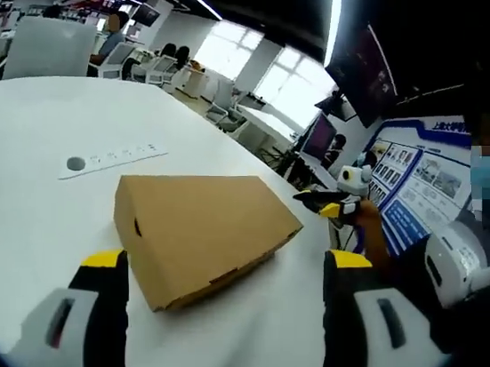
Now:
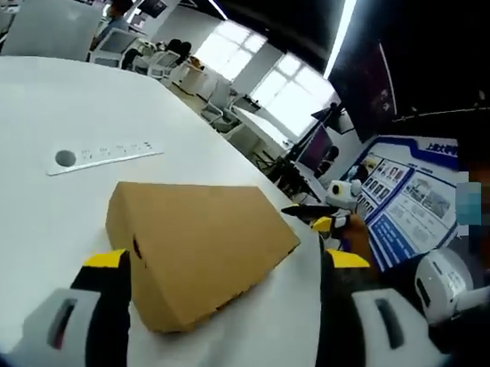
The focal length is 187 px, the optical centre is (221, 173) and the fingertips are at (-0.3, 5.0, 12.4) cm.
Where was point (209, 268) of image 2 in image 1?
[207, 246]
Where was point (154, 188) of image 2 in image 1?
[156, 180]
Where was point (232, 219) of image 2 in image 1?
[230, 203]
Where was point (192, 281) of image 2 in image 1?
[190, 255]
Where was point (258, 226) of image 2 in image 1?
[259, 210]
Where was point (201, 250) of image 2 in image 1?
[200, 230]
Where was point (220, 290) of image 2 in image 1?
[217, 263]
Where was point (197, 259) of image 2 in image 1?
[196, 237]
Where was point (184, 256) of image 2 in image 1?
[183, 235]
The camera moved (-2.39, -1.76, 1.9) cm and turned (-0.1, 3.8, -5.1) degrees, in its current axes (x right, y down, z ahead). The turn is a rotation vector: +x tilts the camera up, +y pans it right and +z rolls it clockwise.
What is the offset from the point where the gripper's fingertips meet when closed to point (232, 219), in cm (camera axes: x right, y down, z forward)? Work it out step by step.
Same point in image 1: (230, 203)
Lens distortion: small
Without the rotation = (230, 203) rotated by (0.1, -3.8, 5.1) degrees = (215, 203)
Disparity in x = 215 − 232 = -17 px
Pixels from centre = 215 − 221 = -6 px
Depth = (focal length × move right − pixels from centre × move ahead) / disparity = (187 × (-2.39) − (-6) × 1.9) / (-17) = (-446.93 − (-11.4)) / (-17) = -435.53 / (-17) = 25.6 cm
Right of the camera = (x − centre x) × depth / focal length = (232 − 221) × 25.6 / 187 = 1.5 cm
Down from the camera = (y − centre y) × depth / focal length = (219 − 173) × 25.6 / 187 = 6.3 cm
Offset = (right, down, depth) − fingertips = (1.5, 6.3, 25.6) − (-0.3, 5.0, 12.4) = (1.8, 1.3, 13.2) cm
Between the fingers? no
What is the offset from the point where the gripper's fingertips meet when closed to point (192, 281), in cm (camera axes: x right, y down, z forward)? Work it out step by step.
Same point in image 1: (190, 255)
Lens distortion: too large to triangulate
Estimated depth ≈ 14.5 cm
Right of the camera ≈ -2.6 cm
Down from the camera ≈ 9.5 cm
Offset = (right, down, depth) − fingertips = (-2.6, 9.5, 14.5) − (-0.3, 5.0, 12.4) = (-2.3, 4.5, 2.1) cm
Between the fingers? no
